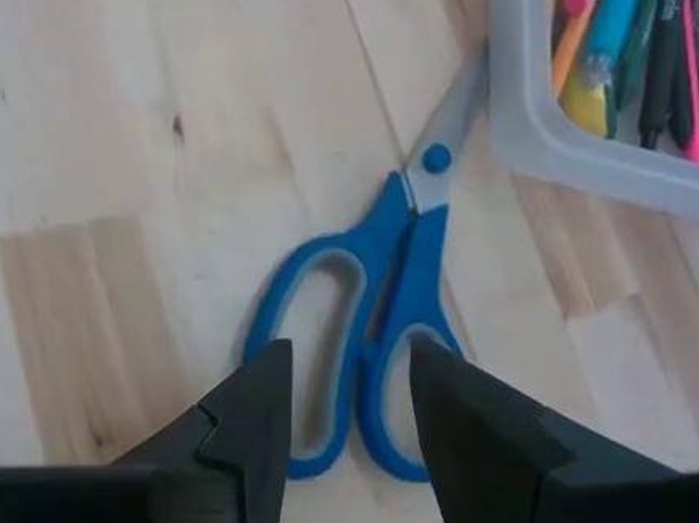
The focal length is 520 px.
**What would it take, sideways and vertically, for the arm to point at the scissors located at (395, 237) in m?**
0.021 m right / 0.003 m up.

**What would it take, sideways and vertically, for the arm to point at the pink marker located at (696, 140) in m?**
0.161 m right / 0.029 m up.

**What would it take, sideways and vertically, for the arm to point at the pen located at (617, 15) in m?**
0.115 m right / 0.078 m up.

